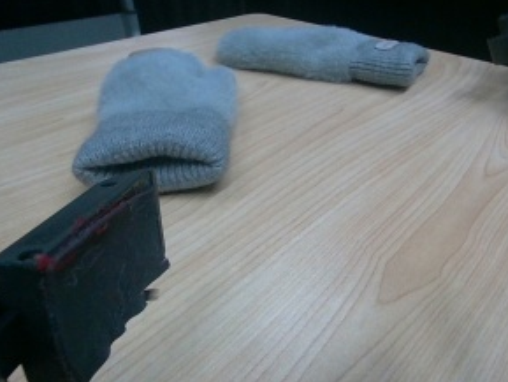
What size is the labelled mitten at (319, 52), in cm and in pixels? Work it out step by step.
Real size ≈ 21.4 cm
Edges: (221, 42), (425, 64)
Size in the image = √((425 - 221)² + (64 - 42)²) = 205 px
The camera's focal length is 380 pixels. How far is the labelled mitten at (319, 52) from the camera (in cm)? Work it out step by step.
Distance from the camera = focal length × real size / size in the image = 380 × 21.4 / 205 = 39.7 cm
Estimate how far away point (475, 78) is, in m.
0.397
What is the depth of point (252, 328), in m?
0.149
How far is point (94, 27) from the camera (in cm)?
117.2
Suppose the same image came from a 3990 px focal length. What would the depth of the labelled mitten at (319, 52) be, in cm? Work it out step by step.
Distance from the camera = focal length × real size / size in the image = 3990 × 21.4 / 205 = 416.5 cm
